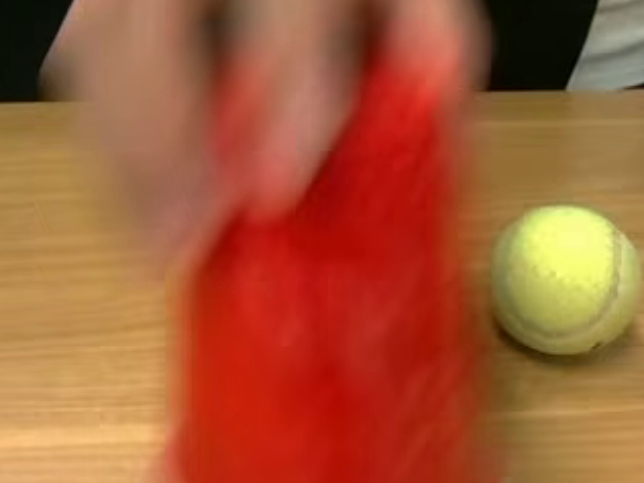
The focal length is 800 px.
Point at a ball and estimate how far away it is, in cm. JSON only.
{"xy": [565, 280], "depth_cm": 31.4}
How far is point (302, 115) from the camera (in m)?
0.169
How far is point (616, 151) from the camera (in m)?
0.529
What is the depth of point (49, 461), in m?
0.296
